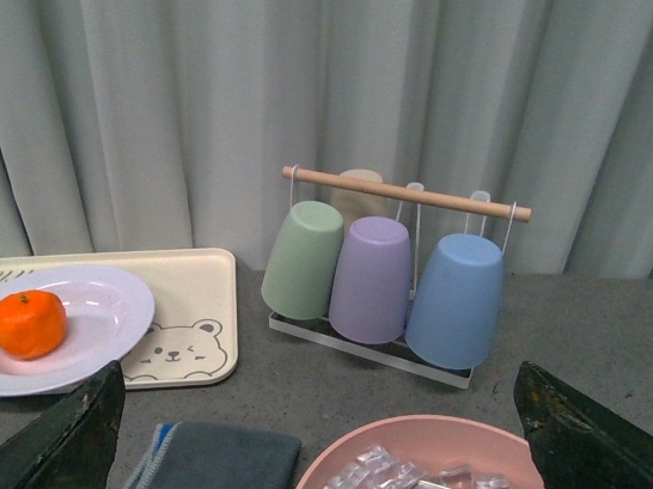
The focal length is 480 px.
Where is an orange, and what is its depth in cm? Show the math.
Location: (29, 323)
Edges: (18, 293), (39, 355)
Apparent span = √((39 − 18)² + (355 − 293)²) = 65 px
True span ≈ 7.0 cm
Depth = focal length × true span / apparent span = 480 × 7.0 / 65 = 51.7 cm
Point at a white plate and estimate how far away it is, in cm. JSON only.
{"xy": [107, 301], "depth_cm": 59.7}
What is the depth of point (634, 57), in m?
0.524
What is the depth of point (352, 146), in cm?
61.7
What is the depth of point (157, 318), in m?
0.584
